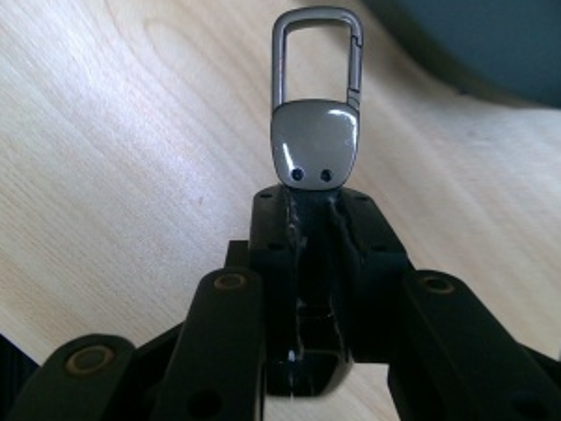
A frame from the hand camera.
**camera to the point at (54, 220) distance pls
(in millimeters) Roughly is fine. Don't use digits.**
one hundred fifty-eight millimetres

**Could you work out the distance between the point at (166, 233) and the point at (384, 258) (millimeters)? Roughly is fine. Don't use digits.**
one hundred five millimetres

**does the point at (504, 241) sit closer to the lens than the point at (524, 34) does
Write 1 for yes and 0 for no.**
0

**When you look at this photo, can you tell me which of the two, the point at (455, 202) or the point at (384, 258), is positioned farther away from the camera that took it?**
the point at (455, 202)

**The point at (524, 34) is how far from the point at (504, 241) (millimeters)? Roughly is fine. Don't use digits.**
seventy-four millimetres

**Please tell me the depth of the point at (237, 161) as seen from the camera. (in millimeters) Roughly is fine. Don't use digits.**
one hundred fifty millimetres

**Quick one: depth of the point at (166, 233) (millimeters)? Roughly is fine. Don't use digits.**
one hundred fifty-eight millimetres

